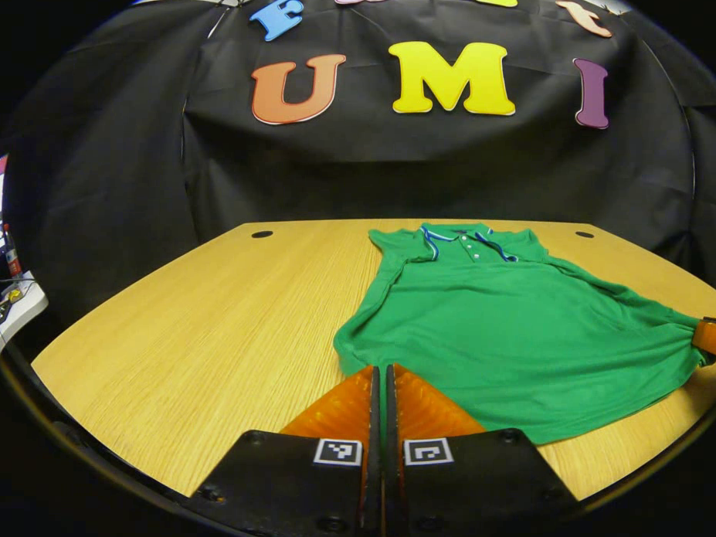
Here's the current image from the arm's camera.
(1) Can you tell how far pixel <426, 440> is from the camera? Use centimeters. Round it.
Solution: Approx. 6 cm.
(2) How much farther from the camera is pixel <533, 320> than pixel <493, 405>? Use centimeters. Round it.
Solution: Approx. 8 cm.
(3) Please report the distance between the lens and the pale wood-grain counter located at <212, 337>. Use centimeters. Round it.
Solution: Approx. 24 cm.
(4) Determine whether pixel <261, 425> is positioned farther from the camera than pixel <312, 226>. Answer yes or no.
Solution: No.
(5) Give me the range from the camera to pixel <548, 145>. Use centimeters. Round it.
Solution: Approx. 42 cm.
